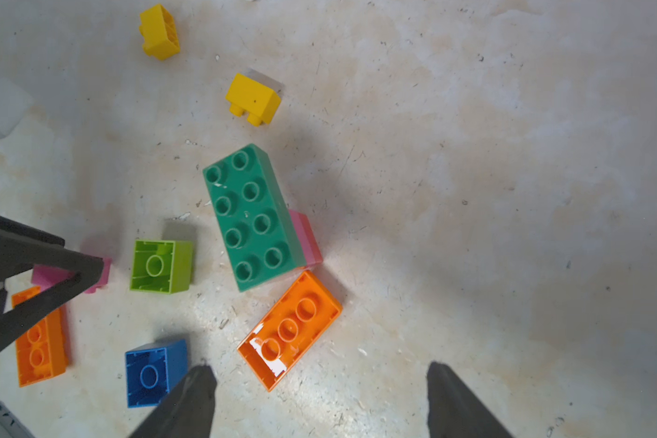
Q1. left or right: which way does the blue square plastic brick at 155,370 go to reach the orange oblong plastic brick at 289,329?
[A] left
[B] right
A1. [B] right

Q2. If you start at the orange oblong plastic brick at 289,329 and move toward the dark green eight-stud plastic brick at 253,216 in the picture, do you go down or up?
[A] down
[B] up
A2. [B] up

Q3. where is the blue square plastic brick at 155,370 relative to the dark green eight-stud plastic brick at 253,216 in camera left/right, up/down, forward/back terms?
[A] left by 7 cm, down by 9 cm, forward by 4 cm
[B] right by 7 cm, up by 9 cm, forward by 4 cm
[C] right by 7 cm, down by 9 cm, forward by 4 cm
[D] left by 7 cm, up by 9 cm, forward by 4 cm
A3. [A] left by 7 cm, down by 9 cm, forward by 4 cm

